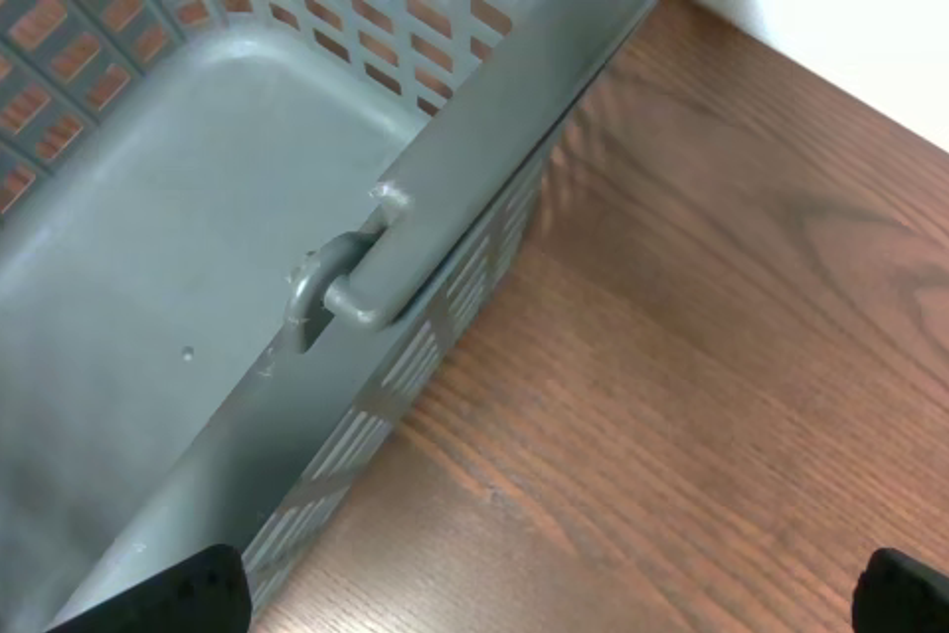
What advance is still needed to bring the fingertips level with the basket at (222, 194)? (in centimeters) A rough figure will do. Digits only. 31
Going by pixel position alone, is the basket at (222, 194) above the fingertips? yes
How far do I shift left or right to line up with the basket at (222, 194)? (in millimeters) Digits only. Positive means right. -195
